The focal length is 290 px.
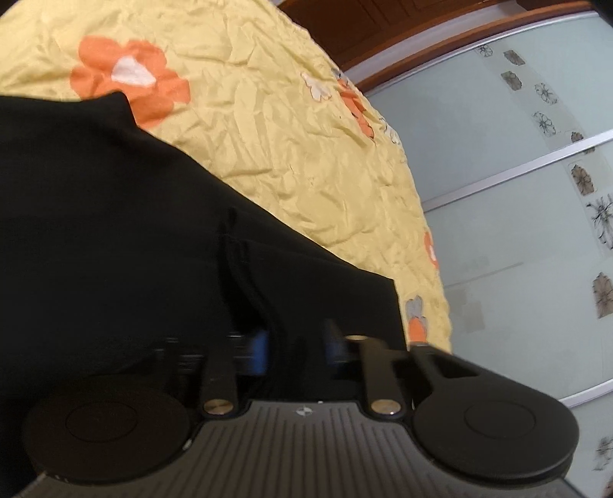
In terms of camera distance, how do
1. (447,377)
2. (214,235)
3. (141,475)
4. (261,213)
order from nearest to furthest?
(141,475)
(447,377)
(214,235)
(261,213)

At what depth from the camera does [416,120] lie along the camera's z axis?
3.400 feet

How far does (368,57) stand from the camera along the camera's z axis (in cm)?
197.8

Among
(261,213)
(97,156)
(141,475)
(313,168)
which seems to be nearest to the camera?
(141,475)

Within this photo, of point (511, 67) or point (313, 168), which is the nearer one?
point (313, 168)

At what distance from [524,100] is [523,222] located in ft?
1.76

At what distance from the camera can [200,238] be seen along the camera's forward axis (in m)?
0.14

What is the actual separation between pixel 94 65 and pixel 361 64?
100.83 inches

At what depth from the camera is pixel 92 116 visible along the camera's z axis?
0.299 ft

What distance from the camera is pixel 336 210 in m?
0.29

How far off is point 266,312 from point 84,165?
123 millimetres

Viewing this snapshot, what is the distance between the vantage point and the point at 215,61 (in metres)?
0.20

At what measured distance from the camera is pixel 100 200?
97mm

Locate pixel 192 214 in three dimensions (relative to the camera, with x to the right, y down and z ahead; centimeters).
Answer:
(-5.8, -2.3, 14.1)

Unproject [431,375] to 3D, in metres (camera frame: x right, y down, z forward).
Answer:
(0.037, 0.034, 0.072)

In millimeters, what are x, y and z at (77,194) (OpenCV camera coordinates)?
(-93, -26, 88)

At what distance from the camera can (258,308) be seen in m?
0.16

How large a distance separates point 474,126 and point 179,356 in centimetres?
116.2

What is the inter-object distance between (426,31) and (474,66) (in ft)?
4.37

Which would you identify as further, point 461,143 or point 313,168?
point 461,143

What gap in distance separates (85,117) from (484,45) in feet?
5.02

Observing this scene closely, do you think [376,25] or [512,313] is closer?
[512,313]

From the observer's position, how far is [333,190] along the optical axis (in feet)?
0.95
